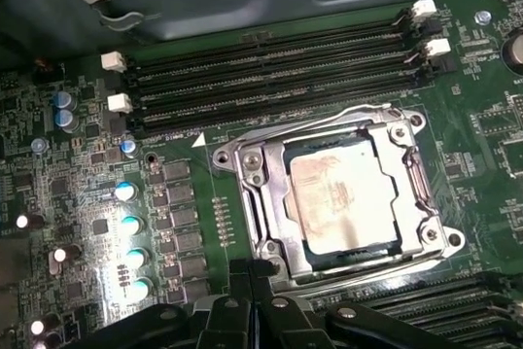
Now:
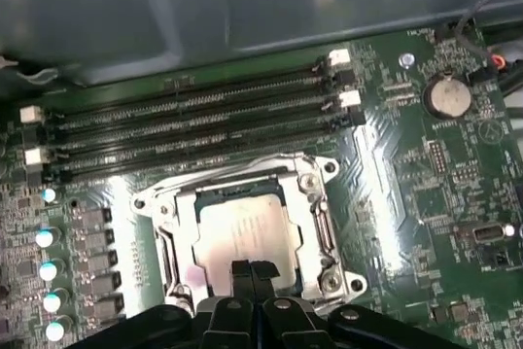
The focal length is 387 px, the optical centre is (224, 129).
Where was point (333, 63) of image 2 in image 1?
[419, 13]
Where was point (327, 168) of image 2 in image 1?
[412, 121]
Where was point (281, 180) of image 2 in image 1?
[371, 131]
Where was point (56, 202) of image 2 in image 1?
[133, 157]
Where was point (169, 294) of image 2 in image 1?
[259, 250]
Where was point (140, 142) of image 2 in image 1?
[220, 95]
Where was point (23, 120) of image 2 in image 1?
[105, 65]
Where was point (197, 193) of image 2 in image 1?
[285, 145]
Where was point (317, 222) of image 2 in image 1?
[410, 173]
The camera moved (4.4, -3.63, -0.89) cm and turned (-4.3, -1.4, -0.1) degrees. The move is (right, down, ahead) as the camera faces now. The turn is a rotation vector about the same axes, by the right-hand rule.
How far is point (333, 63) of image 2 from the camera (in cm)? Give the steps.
In image 1: (419, 13)
Lens distortion: small
Without the rotation = (419, 13) rotated by (4.3, 1.4, 0.1) degrees = (437, -21)
Disparity in x = 437 − 333 = 104 px
Pixels from centre = 437 − 224 = 213 px
Depth = (focal length × move right − pixels from centre × move ahead) / disparity = (387 × 4.4 − 213 × (-0.89)) / 104 = (1702.8 − (-189.57)) / 104 = 1892.37 / 104 = 18.2 cm
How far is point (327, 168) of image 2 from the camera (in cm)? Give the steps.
In image 1: (412, 121)
Lens distortion: small
Without the rotation = (412, 121) rotated by (4.3, 1.4, 0.1) degrees = (425, 92)
Disparity in x = 425 − 327 = 98 px
Pixels from centre = 425 − 224 = 201 px
Depth = (focal length × move right − pixels from centre × move ahead) / disparity = (387 × 4.4 − 201 × (-0.89)) / 98 = (1702.8 − (-178.89)) / 98 = 1881.69 / 98 = 19.2 cm
